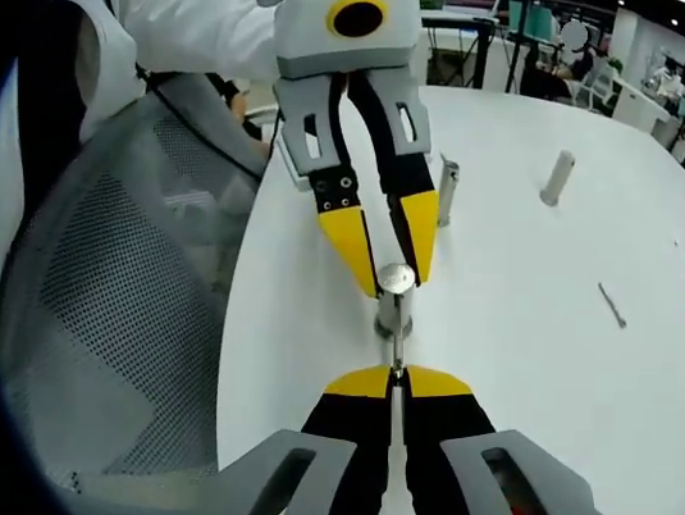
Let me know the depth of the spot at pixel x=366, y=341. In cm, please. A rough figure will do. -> Approximately 18 cm
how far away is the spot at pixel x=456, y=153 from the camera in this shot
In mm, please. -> Approximately 307 mm
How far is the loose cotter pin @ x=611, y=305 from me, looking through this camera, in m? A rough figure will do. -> Approximately 0.15 m
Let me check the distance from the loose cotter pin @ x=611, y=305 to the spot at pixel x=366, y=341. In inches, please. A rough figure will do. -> Approximately 9 in
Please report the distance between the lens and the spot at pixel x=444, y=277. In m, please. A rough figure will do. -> Approximately 0.20 m
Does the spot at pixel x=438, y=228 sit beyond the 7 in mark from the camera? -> Yes
